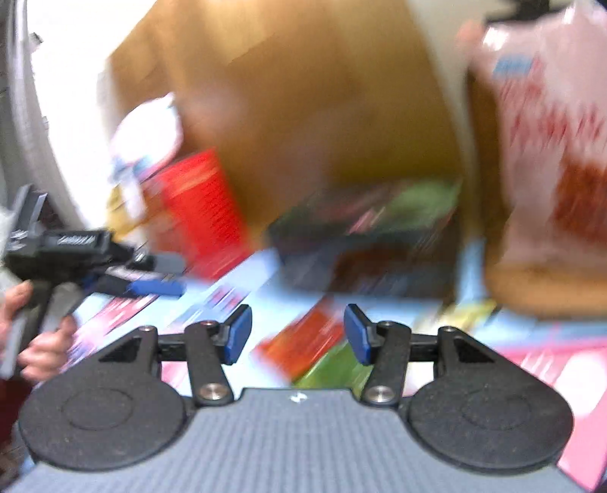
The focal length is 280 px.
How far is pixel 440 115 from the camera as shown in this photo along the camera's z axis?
256 millimetres

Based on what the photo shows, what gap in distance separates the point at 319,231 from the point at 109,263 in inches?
7.34

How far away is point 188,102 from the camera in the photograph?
440 mm

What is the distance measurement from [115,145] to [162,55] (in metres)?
0.20

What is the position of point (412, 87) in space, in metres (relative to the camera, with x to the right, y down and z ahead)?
(0.122, -0.164, 0.249)

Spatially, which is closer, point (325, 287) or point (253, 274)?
point (325, 287)

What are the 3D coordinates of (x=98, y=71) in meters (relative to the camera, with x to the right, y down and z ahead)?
(-0.559, -0.483, 0.541)

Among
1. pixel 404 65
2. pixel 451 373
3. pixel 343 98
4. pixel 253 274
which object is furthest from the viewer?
pixel 253 274

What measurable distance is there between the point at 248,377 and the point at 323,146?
0.29 metres

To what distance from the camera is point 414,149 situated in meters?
0.30

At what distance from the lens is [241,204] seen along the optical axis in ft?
1.60

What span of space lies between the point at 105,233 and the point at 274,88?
0.28 m

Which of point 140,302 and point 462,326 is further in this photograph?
point 140,302

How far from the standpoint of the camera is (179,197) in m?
0.39

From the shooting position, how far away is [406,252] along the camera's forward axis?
22.2cm

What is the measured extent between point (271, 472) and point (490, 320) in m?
0.22

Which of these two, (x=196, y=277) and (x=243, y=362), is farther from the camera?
(x=196, y=277)

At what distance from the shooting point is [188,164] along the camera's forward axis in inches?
15.69

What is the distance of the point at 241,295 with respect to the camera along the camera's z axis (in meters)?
0.36

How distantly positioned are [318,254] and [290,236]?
35mm

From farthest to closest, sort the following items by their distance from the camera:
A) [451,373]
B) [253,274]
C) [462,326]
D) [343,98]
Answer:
[253,274], [343,98], [462,326], [451,373]

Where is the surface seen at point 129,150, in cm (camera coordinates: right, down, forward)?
(-27.4, -15.2, 39.1)

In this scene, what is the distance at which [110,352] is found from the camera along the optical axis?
6.6 cm
